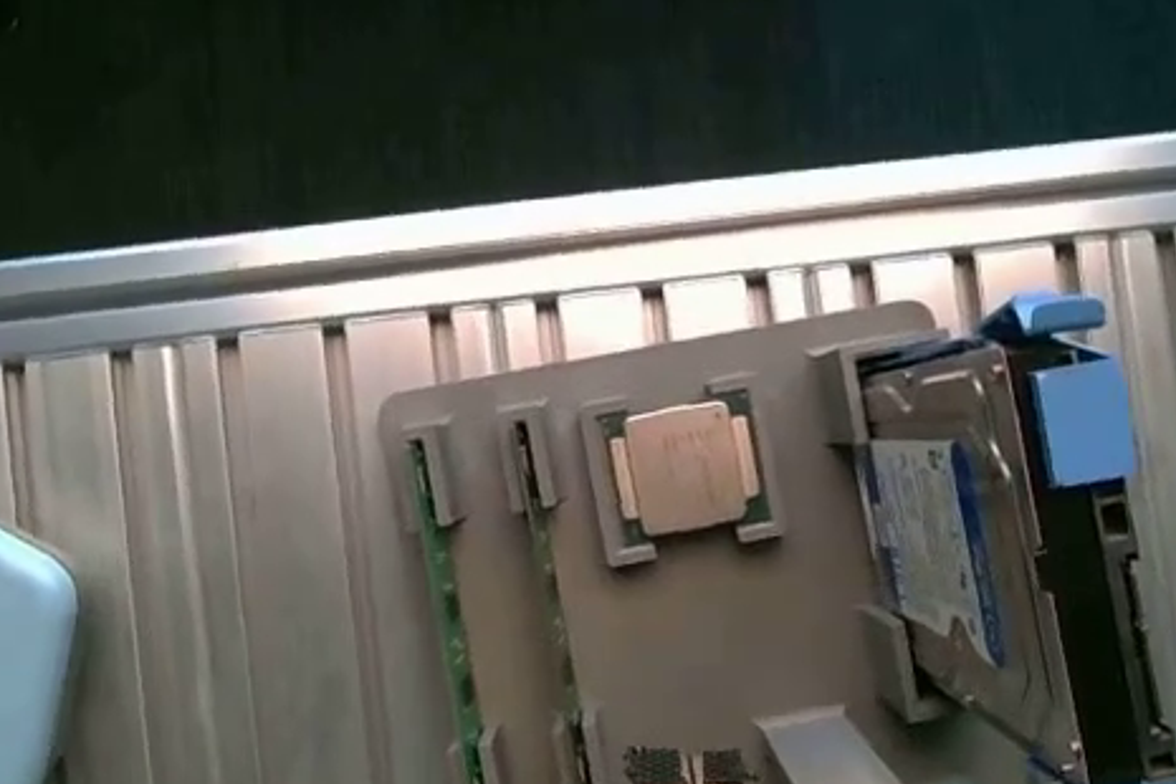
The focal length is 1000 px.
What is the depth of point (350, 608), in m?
0.37
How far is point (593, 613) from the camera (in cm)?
36.1
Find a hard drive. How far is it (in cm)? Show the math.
Position in the image: (1000, 456)
Edge pixels: (979, 340), (1042, 768)
Size in pixels = sqrt((1042 - 979)^2 + (768 - 340)^2) = 433 px
Real size: about 10.5 cm
Depth = focal length * real size / size in pixels = 1000 * 10.5 / 433 = 24.2 cm
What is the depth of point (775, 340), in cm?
37.0
